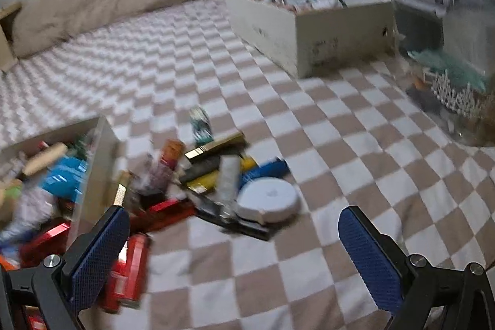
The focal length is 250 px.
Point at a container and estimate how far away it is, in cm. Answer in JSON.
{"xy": [101, 157], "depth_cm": 28.3}
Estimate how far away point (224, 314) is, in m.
0.157
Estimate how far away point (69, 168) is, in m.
0.253
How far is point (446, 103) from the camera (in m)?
0.254
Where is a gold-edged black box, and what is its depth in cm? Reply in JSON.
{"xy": [214, 143], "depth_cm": 29.1}
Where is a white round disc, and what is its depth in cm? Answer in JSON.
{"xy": [266, 199], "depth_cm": 21.7}
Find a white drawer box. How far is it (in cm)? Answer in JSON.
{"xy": [313, 37], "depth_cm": 35.1}
